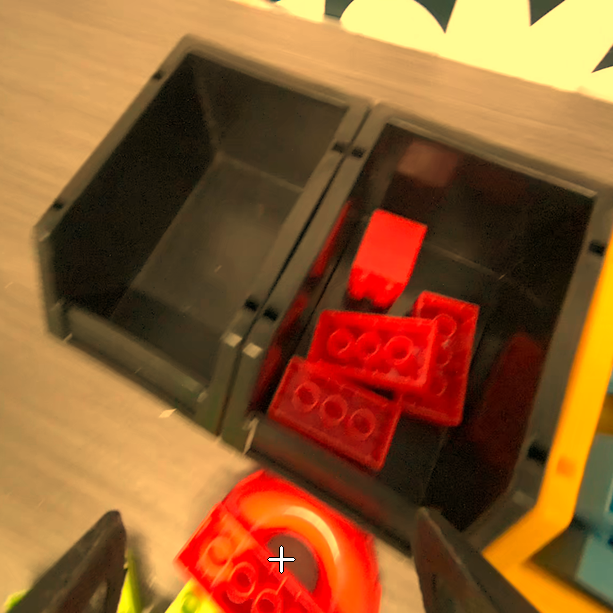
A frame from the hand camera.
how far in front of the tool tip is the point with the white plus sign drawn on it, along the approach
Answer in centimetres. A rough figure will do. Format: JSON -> {"answer_cm": 6}
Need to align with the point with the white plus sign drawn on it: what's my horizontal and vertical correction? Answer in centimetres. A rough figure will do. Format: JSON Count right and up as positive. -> {"right_cm": 1, "up_cm": -11}
